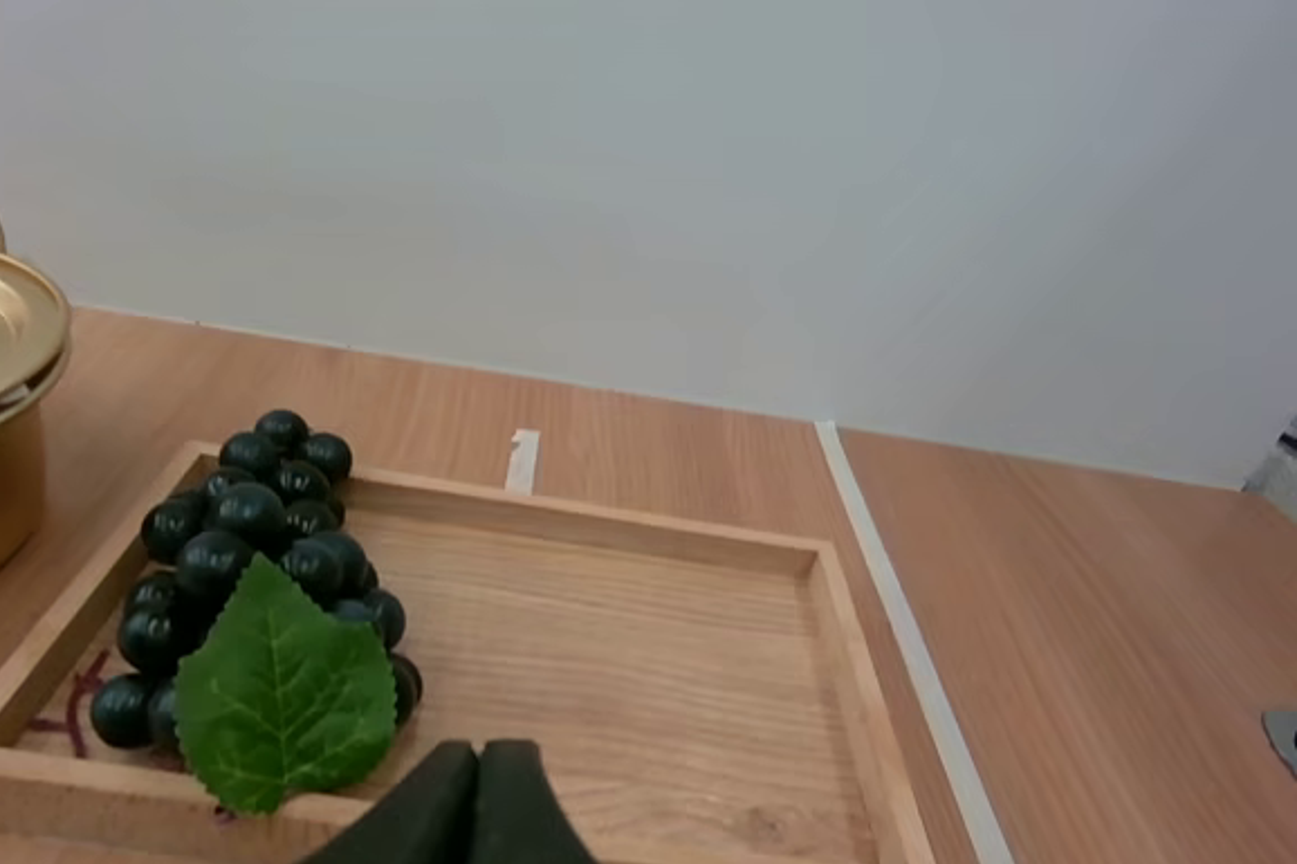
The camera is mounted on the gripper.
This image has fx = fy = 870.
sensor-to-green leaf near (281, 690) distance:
0.217 meters
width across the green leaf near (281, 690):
0.053 meters
